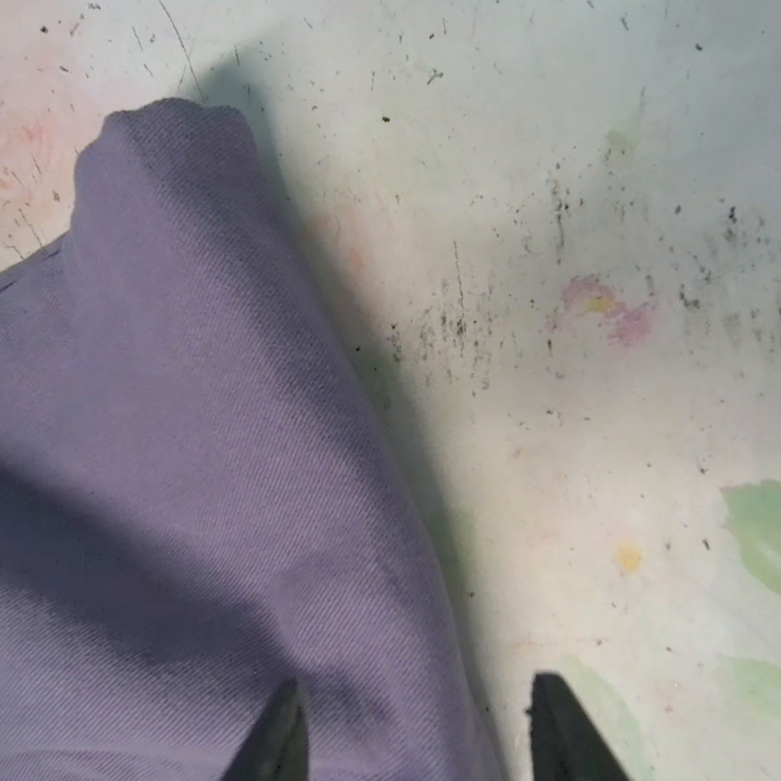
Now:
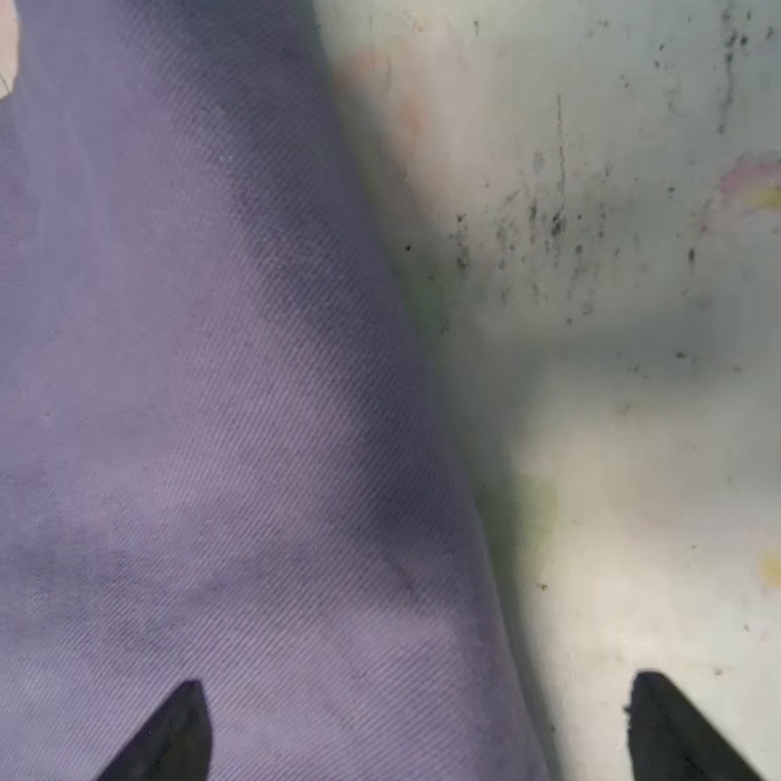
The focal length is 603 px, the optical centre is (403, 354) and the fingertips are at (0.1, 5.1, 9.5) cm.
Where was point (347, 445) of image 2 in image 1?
[344, 480]
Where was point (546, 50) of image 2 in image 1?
[444, 213]
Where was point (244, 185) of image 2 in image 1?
[258, 310]
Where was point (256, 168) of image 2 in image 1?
[265, 298]
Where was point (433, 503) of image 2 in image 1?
[406, 520]
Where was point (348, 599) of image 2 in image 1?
[353, 592]
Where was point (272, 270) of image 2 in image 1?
[280, 365]
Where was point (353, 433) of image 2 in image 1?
[347, 472]
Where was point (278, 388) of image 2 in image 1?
[290, 446]
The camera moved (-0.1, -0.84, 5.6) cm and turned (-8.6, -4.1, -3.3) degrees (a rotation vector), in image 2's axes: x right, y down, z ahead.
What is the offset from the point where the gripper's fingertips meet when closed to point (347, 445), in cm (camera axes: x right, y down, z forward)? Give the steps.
Same point in image 1: (344, 480)
Lens distortion: small, but non-square pixels can throw off triangulation
Depth ≈ 12.5 cm
Right of the camera = (x − centre x) × depth / focal length = (347 − 403) × 12.5 / 603 = -1.2 cm
Down from the camera = (y − centre y) × depth / focal length = (445 − 354) × 12.5 / 603 = 1.9 cm
From the fingertips = (right, down, depth) − fingertips = (-1.2, 1.9, 12.5) − (0.1, 5.1, 9.5) = (-1.3, -3.2, 3.0) cm
Between the fingers? no
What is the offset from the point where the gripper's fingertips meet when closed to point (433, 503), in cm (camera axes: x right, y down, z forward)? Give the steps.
Same point in image 1: (406, 520)
Lens distortion: small
Without the rotation = (406, 520) rotated by (8.6, 4.1, 3.3) degrees = (442, 427)
Shift in y = 427 − 503 = -76 px
Pixels from centre = 427 − 354 = 73 px
Depth = (focal length × move down − pixels from centre × move ahead) / shift = (603 × (-0.84) − 73 × 5.6) / (-76) = (-506.52 − 408.8) / (-76) = -915.32 / (-76) = 12.0 cm
Right of the camera ≈ 0.6 cm
Down from the camera ≈ 2.8 cm
From the fingertips = (right, down, depth) − fingertips = (0.6, 2.8, 12.0) − (0.1, 5.1, 9.5) = (0.5, -2.3, 2.5) cm
Between the fingers? no
